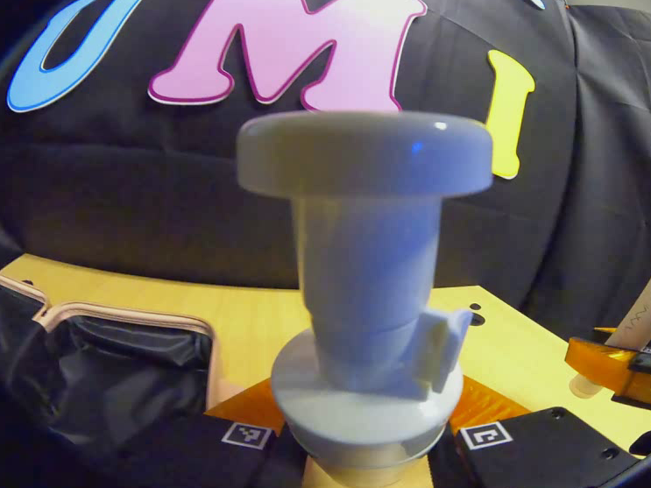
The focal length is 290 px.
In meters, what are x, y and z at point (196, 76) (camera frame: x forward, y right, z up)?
(0.271, -0.177, 0.236)

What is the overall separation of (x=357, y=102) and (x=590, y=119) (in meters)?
0.69

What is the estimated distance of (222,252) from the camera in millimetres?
397

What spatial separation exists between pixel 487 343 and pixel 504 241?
270 mm

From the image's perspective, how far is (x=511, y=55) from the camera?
1.176 feet

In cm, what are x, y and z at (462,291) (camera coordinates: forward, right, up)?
(54.1, 28.9, -11.9)

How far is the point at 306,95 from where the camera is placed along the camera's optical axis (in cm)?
31.8

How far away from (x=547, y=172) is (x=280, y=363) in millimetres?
699

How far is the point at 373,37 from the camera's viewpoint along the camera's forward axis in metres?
0.30

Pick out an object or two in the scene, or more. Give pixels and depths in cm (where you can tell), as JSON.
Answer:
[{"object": "white pump bottle", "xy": [366, 279], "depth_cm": 5.5}, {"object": "open suitcase", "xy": [98, 367]}, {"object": "wooden table", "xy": [510, 358], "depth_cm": 32.8}]

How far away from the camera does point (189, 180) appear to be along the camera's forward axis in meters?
0.34

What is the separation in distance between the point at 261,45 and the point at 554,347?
703 millimetres

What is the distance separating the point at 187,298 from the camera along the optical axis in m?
0.41

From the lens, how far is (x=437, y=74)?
34.7cm

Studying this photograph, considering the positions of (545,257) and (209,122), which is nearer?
(209,122)

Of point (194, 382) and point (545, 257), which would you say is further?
point (545, 257)

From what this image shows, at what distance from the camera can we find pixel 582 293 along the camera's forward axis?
1.582 feet
